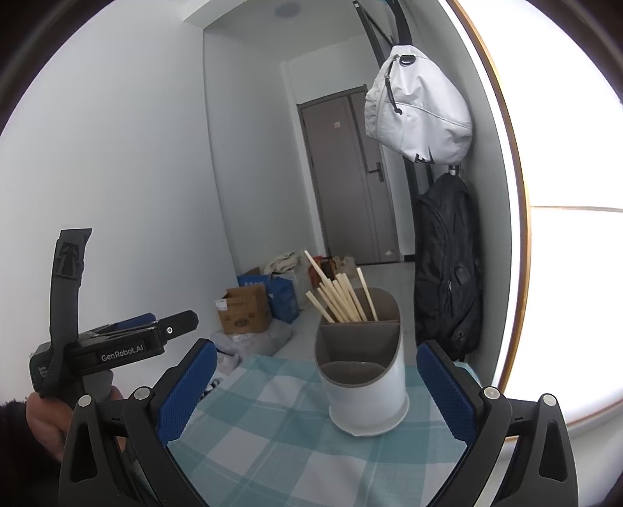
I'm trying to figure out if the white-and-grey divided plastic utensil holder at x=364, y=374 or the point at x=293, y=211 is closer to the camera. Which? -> white-and-grey divided plastic utensil holder at x=364, y=374
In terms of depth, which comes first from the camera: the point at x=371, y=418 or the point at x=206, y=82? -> point at x=371, y=418
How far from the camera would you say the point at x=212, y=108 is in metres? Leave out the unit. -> 1.31
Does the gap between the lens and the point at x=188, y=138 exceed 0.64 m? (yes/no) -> yes
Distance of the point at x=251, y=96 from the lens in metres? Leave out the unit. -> 1.70
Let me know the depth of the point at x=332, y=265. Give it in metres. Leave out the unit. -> 2.16
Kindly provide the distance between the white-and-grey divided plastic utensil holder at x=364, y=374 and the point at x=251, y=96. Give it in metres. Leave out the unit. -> 2.33
